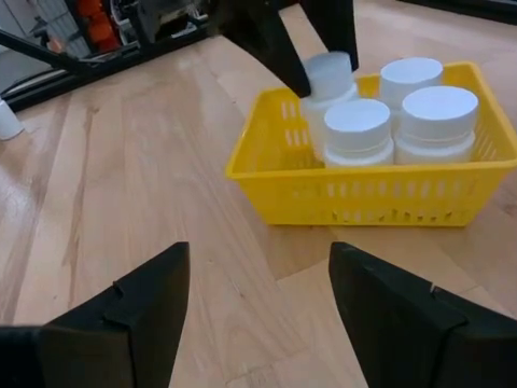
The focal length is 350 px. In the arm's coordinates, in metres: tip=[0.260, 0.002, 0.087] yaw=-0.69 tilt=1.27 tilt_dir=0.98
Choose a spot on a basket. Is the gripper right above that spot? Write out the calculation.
Basket: at (279, 140)
Spot straight below the gripper: (307, 386)
Error right in the image: about 0.014 m, ignoring height (the point only appears left of the landing spot because of the viewpoint)
Error up in the image: about 0.193 m
Image right, in the arm's axes = (cos(yaw), sin(yaw)) = (cos(-0.69), sin(-0.69)) = (0.771, -0.637)
Image up, in the arm's axes = (-sin(yaw), cos(yaw)) = (0.637, 0.771)
Move = error right * image right + error up * image up = 0.014 * (0.771, -0.637) + 0.193 * (0.637, 0.771) = (0.134, 0.140) m
Goal = tip + move = (0.260, 0.002) + (0.134, 0.140) = (0.394, 0.142) m
Length of the move = sqrt(0.134^2 + 0.140^2) = 0.194 m
Lined up (within 0.02 m)? 0.194 >= 0.02, so no
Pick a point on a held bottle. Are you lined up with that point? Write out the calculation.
Held bottle: at (330, 73)
Spot straight below the gripper: (307, 386)
Error right in the image: about 0.055 m
Error up in the image: about 0.145 m
Image right, in the arm's axes = (cos(yaw), sin(yaw)) = (cos(-0.69), sin(-0.69)) = (0.771, -0.637)
Image up, in the arm's axes = (-sin(yaw), cos(yaw)) = (0.637, 0.771)
Move = error right * image right + error up * image up = 0.055 * (0.771, -0.637) + 0.145 * (0.637, 0.771) = (0.135, 0.077) m
Goal = tip + move = (0.260, 0.002) + (0.135, 0.077) = (0.395, 0.079) m
Length of the move = sqrt(0.135^2 + 0.077^2) = 0.155 m
Lined up (within 0.02 m)? 0.155 >= 0.02, so no
